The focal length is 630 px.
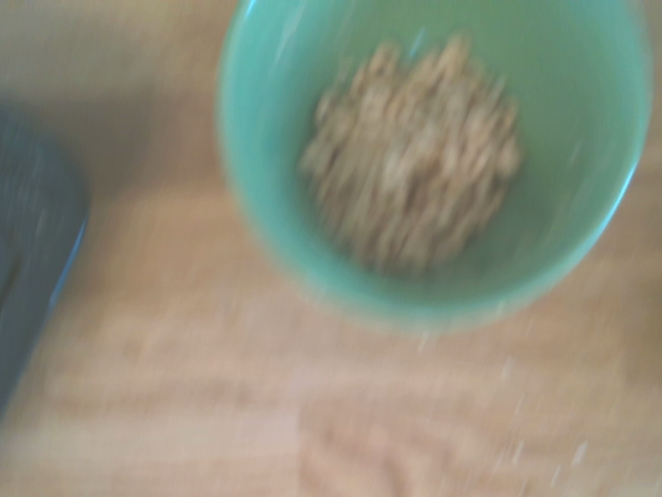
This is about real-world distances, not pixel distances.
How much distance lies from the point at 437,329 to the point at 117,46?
0.209 m

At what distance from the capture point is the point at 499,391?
288mm

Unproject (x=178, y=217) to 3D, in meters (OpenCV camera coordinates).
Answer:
(-0.074, -0.012, 0.300)

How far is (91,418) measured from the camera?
28.8 cm

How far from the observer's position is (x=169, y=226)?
11.78 inches

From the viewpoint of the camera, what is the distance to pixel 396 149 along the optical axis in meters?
0.285

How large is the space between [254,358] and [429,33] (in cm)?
17.1

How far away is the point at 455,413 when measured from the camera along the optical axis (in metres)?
0.287

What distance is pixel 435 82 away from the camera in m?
0.291

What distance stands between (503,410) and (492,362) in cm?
2.1

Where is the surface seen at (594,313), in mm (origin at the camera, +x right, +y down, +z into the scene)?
(121, 33, 292)

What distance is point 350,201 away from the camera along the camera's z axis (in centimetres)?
28.5

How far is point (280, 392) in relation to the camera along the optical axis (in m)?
0.289

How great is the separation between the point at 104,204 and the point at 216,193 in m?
0.053

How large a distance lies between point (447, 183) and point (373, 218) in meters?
0.037

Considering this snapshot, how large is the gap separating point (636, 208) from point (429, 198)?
0.330 feet

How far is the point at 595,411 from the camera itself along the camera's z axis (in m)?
0.286

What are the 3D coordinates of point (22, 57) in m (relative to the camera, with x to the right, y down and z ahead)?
(-0.153, -0.091, 0.313)
